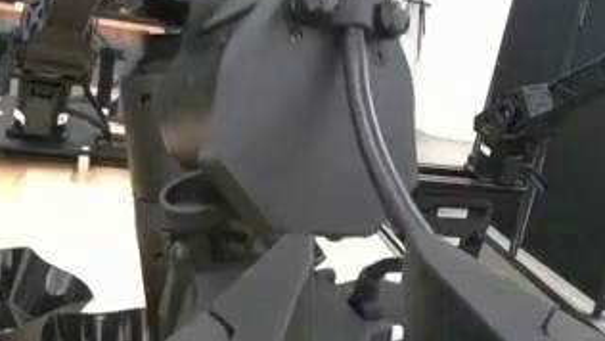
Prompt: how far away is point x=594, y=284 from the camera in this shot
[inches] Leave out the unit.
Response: 97.3

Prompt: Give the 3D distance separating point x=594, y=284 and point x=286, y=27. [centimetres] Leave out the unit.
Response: 262.5

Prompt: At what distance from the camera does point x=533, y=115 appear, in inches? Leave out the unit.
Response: 31.8

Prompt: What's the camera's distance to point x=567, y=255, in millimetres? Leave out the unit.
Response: 2603

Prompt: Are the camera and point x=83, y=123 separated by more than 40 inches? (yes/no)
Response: no

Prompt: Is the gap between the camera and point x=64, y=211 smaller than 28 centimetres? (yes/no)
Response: no

